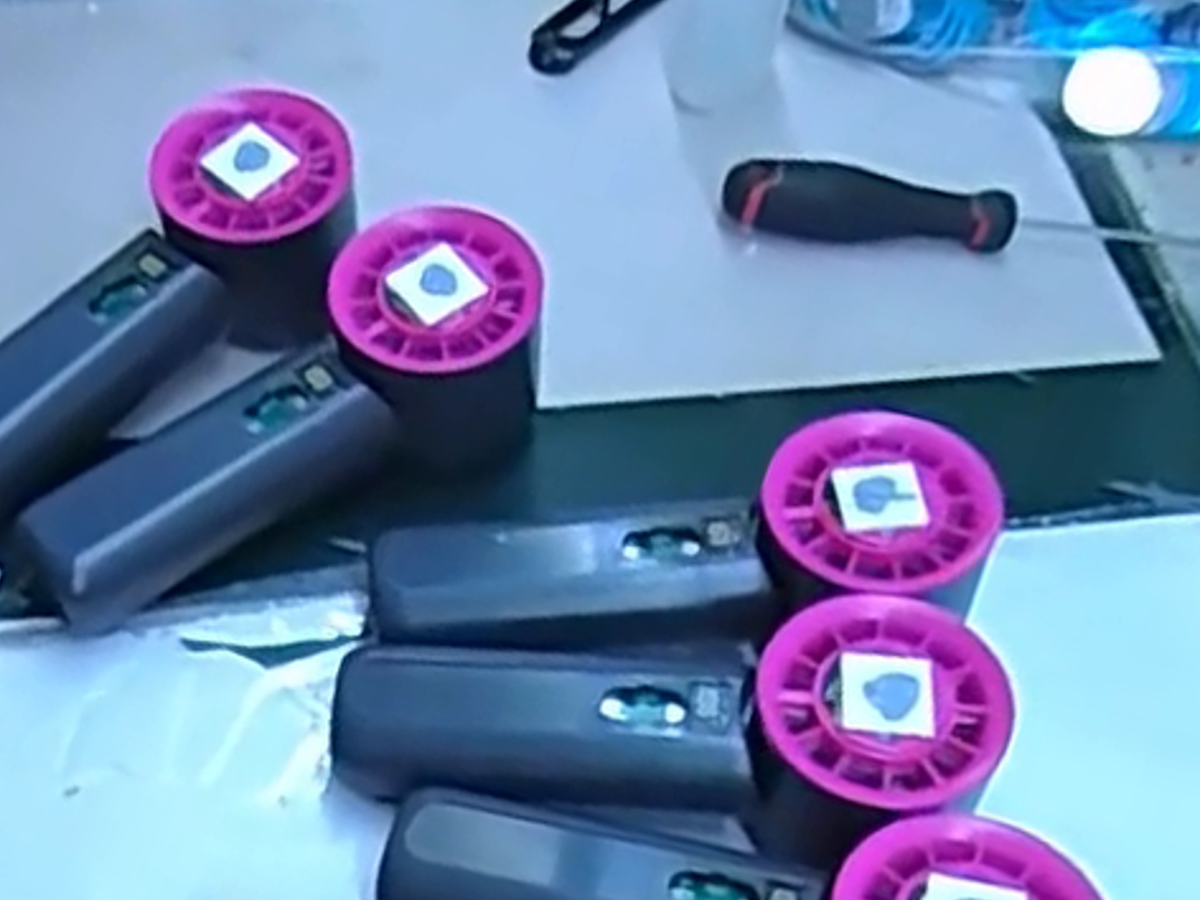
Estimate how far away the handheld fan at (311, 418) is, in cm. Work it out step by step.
Endpoints: (14, 529), (544, 310)
Real size ≈ 15.8 cm
Apparent size = √((544 − 14)² + (529 − 310)²) = 573 px
Focal length ≈ 1670 px
Distance = focal length × real size ÷ apparent size = 1670 × 15.8 ÷ 573 = 46.0 cm
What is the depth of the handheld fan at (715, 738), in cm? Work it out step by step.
Endpoints: (330, 730), (1014, 730)
Real size ≈ 16.4 cm
Apparent size = 1014 − 330 = 684 px
Distance = focal length × real size ÷ apparent size = 1670 × 16.4 ÷ 684 = 40.0 cm
